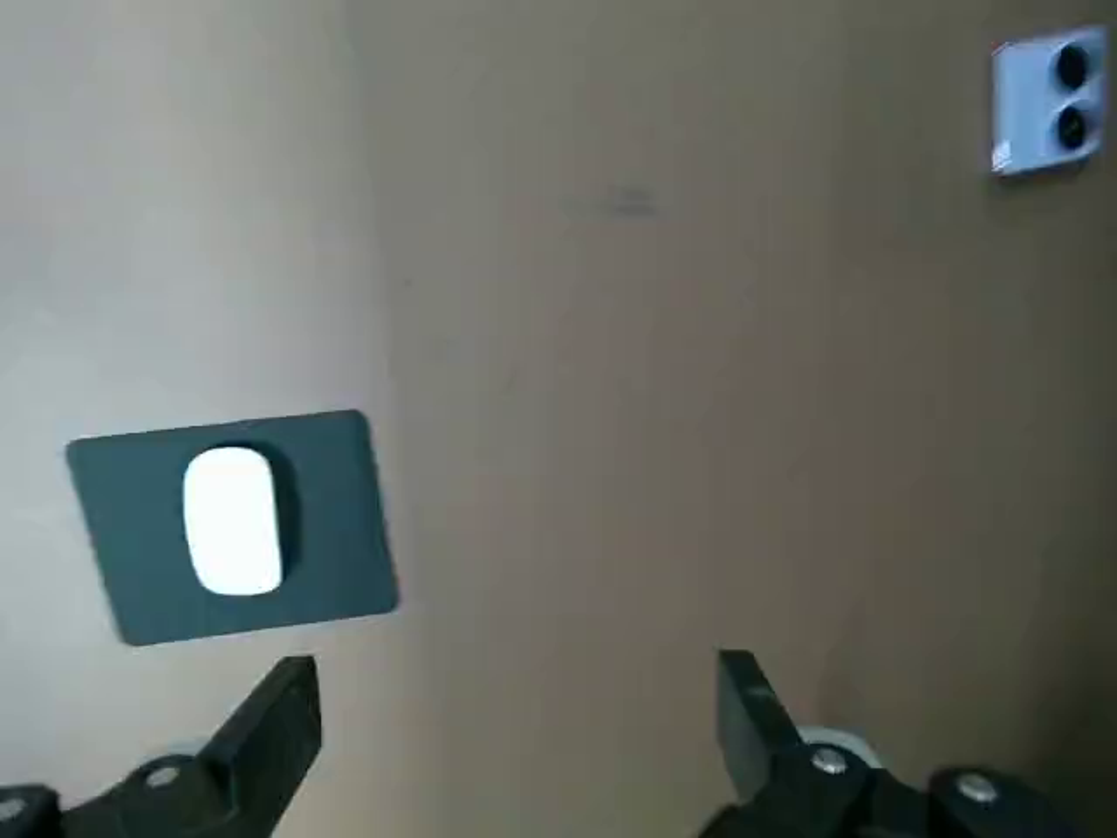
[INFO] estimated width of the mouse: 0.063 metres
[INFO] the mouse distance to camera: 0.477 metres
